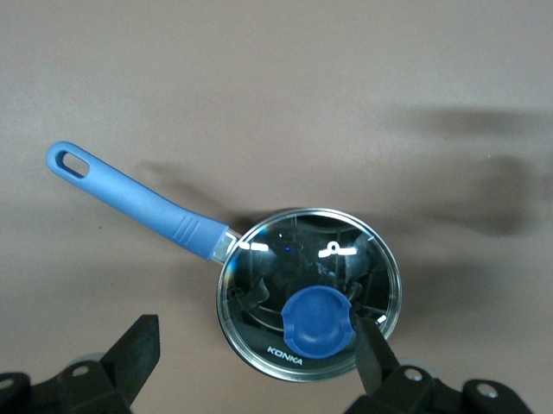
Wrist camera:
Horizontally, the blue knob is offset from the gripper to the right.
